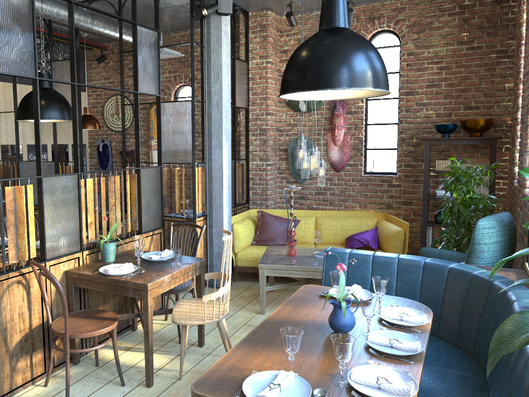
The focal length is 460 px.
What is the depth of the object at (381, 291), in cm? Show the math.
Endpoints: (372, 276), (379, 310)
True span ≈ 19.6 cm
Apparent span = √((379 - 372)² + (310 - 276)²) = 35 px
Depth = focal length × true span / apparent span = 460 × 19.6 / 35 = 257.6 cm
